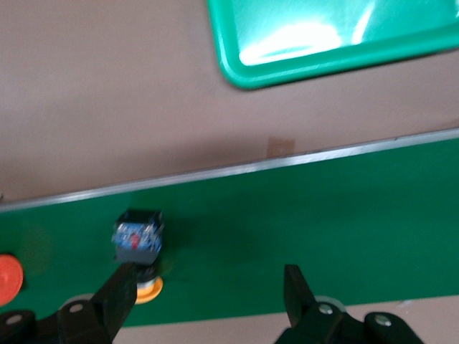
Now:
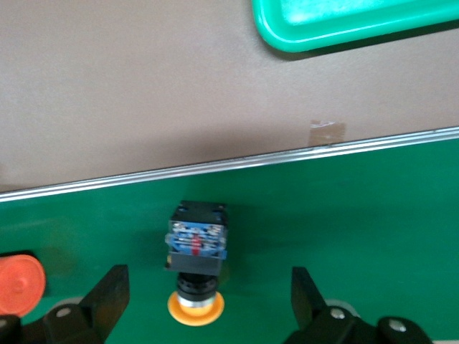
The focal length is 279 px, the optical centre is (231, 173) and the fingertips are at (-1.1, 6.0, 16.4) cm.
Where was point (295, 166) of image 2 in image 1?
[250, 175]
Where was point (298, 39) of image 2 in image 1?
[253, 77]
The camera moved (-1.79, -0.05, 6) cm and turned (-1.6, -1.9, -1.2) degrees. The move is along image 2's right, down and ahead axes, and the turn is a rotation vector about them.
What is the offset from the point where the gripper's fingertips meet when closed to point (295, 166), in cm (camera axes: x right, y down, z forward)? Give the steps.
Same point in image 1: (250, 175)
Lens distortion: small
Without the rotation = (250, 175) rotated by (1.6, 1.9, 1.2) degrees = (259, 168)
Disparity in x = 259 - 295 = -36 px
Pixels from centre = 259 - 231 = 28 px
Depth = (focal length × move right - pixels from centre × move ahead) / disparity = (279 × (-1.79) - 28 × 6) / (-36) = (-499.41 - 168) / (-36) = -667.41 / (-36) = 18.5 cm
Right of the camera = (x - centre x) × depth / focal length = (295 - 231) × 18.5 / 279 = 4.2 cm
Down from the camera = (y - centre y) × depth / focal length = (166 - 173) × 18.5 / 279 = -0.5 cm
Offset = (right, down, depth) - fingertips = (4.2, -0.5, 18.5) - (-1.1, 6.0, 16.4) = (5.3, -6.5, 2.1) cm
Would closing now pinch that exact spot? no
